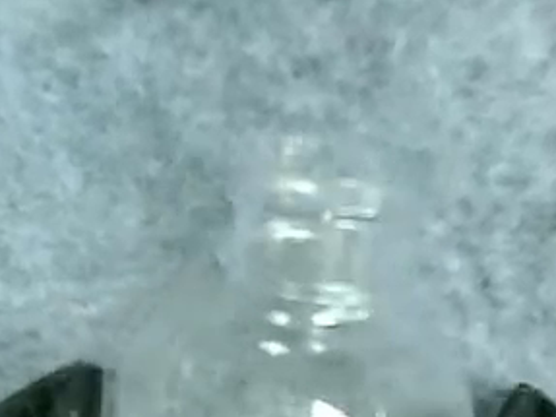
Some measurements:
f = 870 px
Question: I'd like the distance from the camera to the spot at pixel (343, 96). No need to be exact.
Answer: From where the picture was taken, the spot at pixel (343, 96) is about 0.11 meters away.

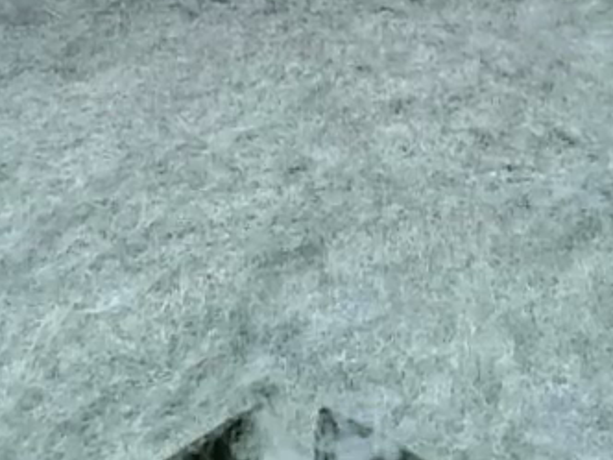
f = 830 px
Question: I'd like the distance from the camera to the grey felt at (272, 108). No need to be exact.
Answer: From where the picture was taken, the grey felt at (272, 108) is about 0.23 meters away.

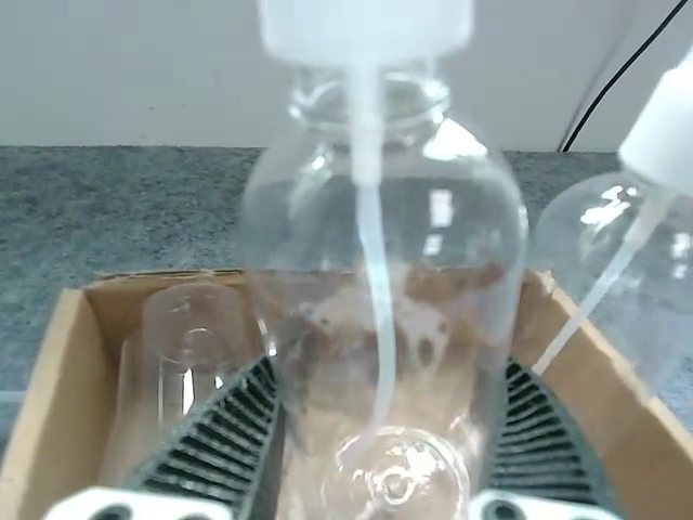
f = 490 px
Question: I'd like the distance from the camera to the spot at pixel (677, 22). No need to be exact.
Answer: From where the picture was taken, the spot at pixel (677, 22) is about 0.33 meters away.

